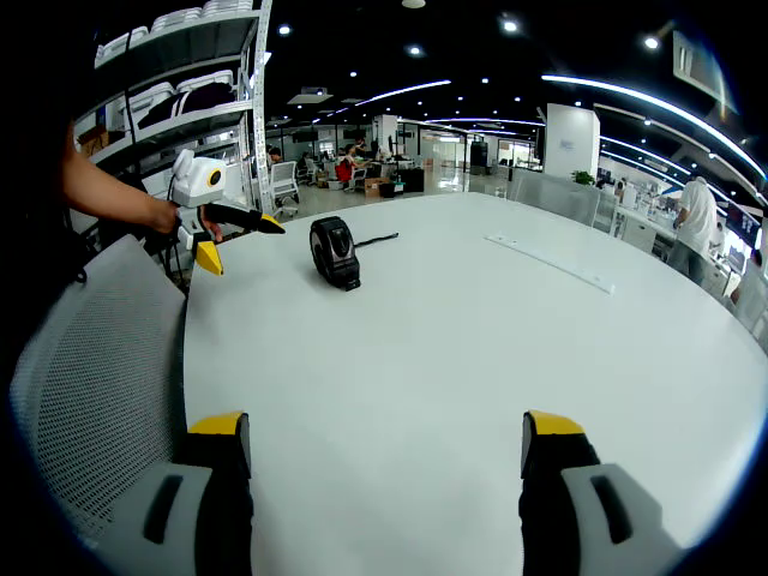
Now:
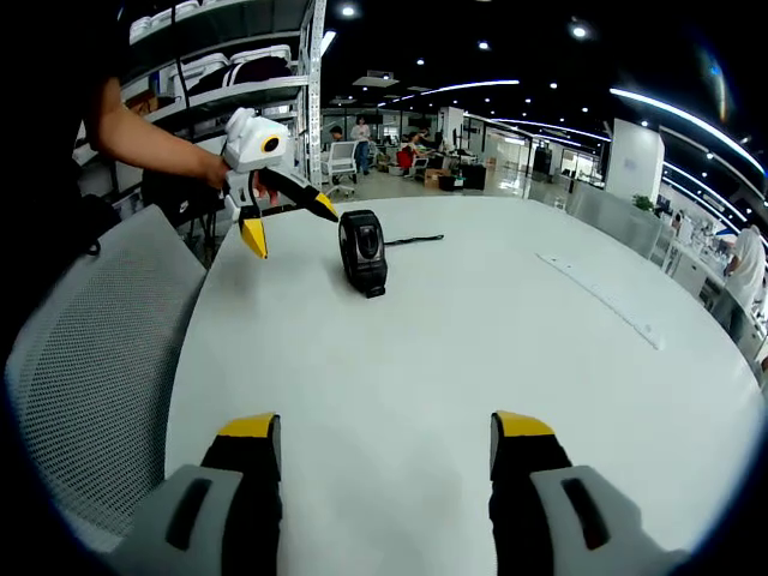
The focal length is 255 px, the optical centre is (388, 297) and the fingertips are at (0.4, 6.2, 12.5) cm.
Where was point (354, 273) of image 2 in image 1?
[331, 271]
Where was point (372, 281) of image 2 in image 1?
[347, 276]
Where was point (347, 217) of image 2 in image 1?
[318, 224]
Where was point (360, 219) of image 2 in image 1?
[330, 224]
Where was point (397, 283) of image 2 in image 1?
[368, 278]
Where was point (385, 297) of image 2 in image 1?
[361, 289]
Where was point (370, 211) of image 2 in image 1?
[336, 217]
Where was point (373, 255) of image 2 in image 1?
[346, 253]
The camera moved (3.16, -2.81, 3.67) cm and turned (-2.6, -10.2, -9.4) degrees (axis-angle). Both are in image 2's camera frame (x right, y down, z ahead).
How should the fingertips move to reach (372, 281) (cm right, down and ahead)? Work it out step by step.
Same point in image 1: (347, 276)
Lens distortion: small
Without the rotation = (347, 276) rotated by (2.6, 10.2, 9.4) degrees = (397, 262)
Shift in x = 397 - 372 = 25 px
Pixels from centre = 397 - 388 = 9 px
Depth = (focal length * move right - pixels from centre * move ahead) / shift = (255 * 3.16 - 9 * 3.67) / 25 = (805.8 - 33.03) / 25 = 772.77 / 25 = 30.9 cm
Right of the camera = (x - centre x) * depth / focal length = (372 - 388) * 30.9 / 255 = -1.9 cm
Down from the camera = (y - centre y) * depth / focal length = (281 - 297) * 30.9 / 255 = -1.9 cm
Offset = (right, down, depth) - fingertips = (-1.9, -1.9, 30.9) - (0.4, 6.2, 12.5) = (-2.3, -8.1, 18.4) cm
If I closed now, would that point be between the fingertips? no
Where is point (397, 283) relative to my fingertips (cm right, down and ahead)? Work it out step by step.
Same point in image 1: (368, 278)
Lens distortion: small
Without the rotation = (368, 278) rotated by (2.6, 10.2, 9.4) degrees = (418, 267)
Shift in x = 418 - 397 = 21 px
Pixels from centre = 418 - 388 = 30 px
Depth = (focal length * move right - pixels from centre * move ahead) / shift = (255 * 3.16 - 30 * 3.67) / 21 = (805.8 - 110.1) / 21 = 695.7 / 21 = 33.1 cm
Right of the camera = (x - centre x) * depth / focal length = (397 - 388) * 33.1 / 255 = 1.2 cm
Down from the camera = (y - centre y) * depth / focal length = (283 - 297) * 33.1 / 255 = -1.8 cm
Offset = (right, down, depth) - fingertips = (1.2, -1.8, 33.1) - (0.4, 6.2, 12.5) = (0.8, -8.0, 20.6) cm
If I closed now, would that point be between the fingertips? no
